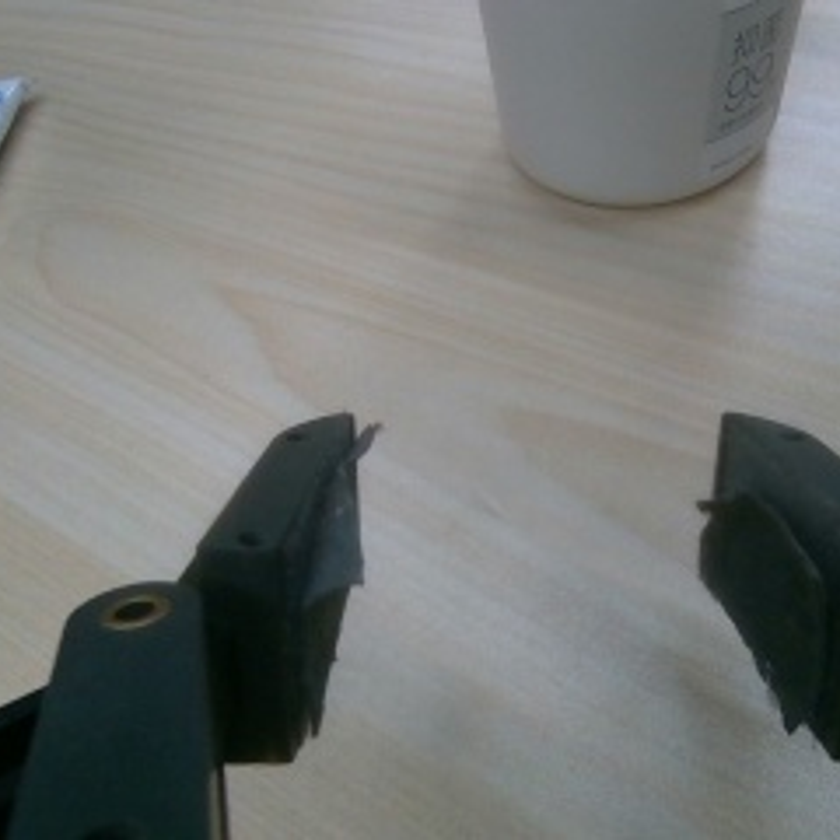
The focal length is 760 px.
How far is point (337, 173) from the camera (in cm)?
21.4
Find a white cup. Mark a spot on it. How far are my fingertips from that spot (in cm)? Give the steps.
Where the fingertips would meet: pixel (528, 464), depth ≈ 11.2 cm
White cup: pixel (635, 78), depth ≈ 15.5 cm
Ahead = object depth - fingertip depth = 15.5 - 11.2 = 4.3 cm
Right of the fingertips ≈ 2.5 cm
Down from the fingertips ≈ -7.7 cm
Straight-line distance = √(ahead² + right² + down²) = √(4.3² + 2.5² + (-7.7)²) = 9.2 cm
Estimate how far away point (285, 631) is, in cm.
6.9
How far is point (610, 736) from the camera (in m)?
0.119
